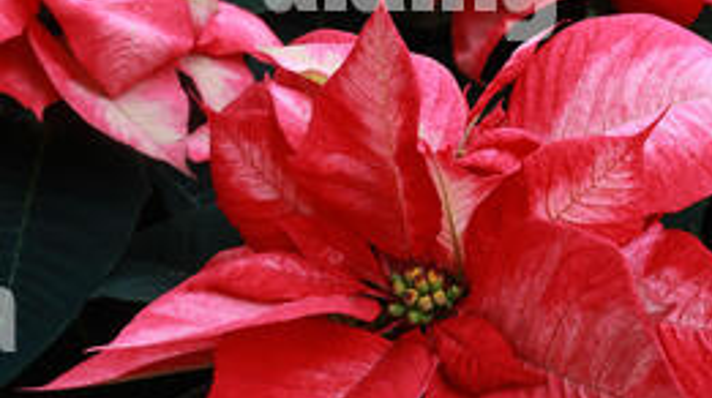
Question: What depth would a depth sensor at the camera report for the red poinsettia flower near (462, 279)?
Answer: about 62.9 centimetres

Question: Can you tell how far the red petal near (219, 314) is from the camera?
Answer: about 58.9 centimetres

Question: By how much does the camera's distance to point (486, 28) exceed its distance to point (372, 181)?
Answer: about 19.9 centimetres

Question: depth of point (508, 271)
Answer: about 58.9 centimetres

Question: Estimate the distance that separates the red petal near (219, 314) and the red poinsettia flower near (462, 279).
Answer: about 9.2 centimetres

